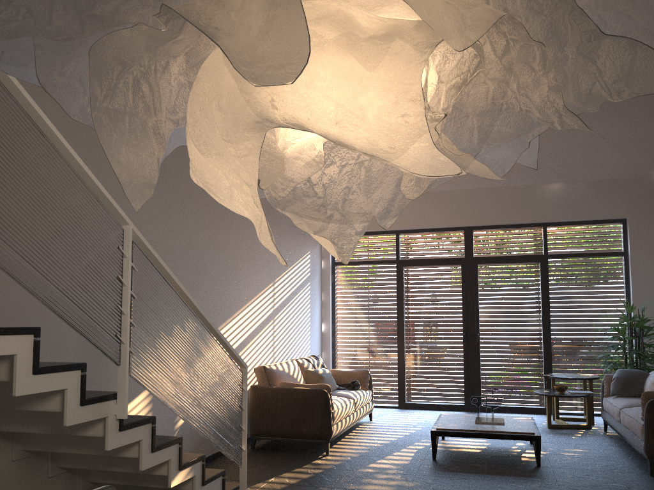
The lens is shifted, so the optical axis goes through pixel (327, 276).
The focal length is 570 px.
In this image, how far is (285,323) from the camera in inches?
307

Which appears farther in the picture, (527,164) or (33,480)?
(33,480)

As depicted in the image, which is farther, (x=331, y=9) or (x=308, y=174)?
(x=308, y=174)

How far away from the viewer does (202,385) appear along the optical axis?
364cm

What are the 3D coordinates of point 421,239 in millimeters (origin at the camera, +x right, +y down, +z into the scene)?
(1560, -601, 9304)

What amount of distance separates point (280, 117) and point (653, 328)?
8204 millimetres

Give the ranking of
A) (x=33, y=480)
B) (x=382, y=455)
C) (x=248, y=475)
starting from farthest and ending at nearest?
1. (x=382, y=455)
2. (x=248, y=475)
3. (x=33, y=480)

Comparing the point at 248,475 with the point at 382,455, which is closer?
the point at 248,475

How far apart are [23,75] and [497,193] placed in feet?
28.3

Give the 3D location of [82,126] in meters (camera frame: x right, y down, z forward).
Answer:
(-1.74, -1.07, 4.02)

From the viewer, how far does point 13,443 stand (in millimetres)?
3349

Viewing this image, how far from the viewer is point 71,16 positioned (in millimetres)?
627

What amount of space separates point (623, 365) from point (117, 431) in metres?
7.69

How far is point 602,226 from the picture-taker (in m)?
8.55

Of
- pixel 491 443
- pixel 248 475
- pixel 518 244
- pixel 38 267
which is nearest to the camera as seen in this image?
pixel 38 267

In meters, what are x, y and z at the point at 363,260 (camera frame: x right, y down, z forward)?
(0.62, -0.26, 9.55)

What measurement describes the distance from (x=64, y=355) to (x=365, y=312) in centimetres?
617

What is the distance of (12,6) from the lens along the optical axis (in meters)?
0.57

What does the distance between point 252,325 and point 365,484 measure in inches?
101

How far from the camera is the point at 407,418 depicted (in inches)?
323

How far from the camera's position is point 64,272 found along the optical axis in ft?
8.19

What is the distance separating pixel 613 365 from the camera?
292 inches

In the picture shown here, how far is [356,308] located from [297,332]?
5.17ft
